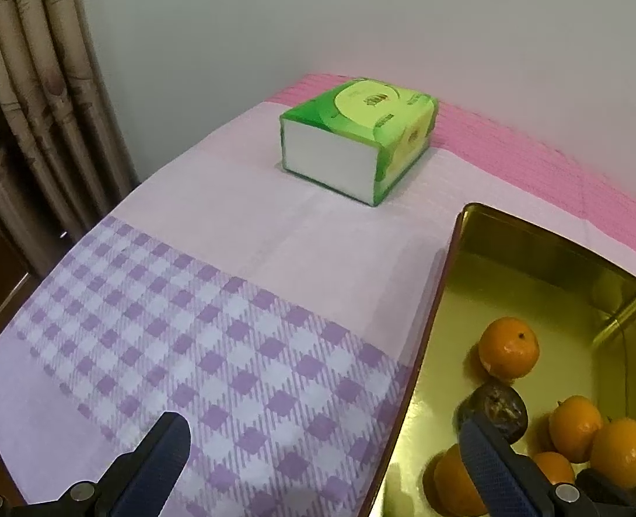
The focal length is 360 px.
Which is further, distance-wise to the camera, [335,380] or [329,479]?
[335,380]

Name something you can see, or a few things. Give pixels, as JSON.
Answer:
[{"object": "held tangerine", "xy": [620, 453]}]

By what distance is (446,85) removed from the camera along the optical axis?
45.8 cm

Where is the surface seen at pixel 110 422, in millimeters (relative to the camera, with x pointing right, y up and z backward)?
(-132, -98, -181)

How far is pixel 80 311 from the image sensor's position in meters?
0.237

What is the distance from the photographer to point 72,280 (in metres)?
0.258

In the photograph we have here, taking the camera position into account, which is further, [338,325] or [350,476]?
[338,325]

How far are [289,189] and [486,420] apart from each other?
267 mm

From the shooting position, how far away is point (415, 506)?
0.502ft

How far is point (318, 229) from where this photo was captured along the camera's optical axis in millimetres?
288

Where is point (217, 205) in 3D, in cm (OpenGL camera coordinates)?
(-8.8, 4.9, -31.1)

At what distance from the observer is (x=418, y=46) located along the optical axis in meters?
0.439

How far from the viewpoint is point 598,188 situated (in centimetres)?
36.5

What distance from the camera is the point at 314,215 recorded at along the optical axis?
30.0 centimetres

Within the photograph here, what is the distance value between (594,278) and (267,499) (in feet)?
0.924

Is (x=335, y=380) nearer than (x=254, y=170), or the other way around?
(x=335, y=380)

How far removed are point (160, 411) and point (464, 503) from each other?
0.177 m

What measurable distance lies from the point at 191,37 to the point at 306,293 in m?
0.659
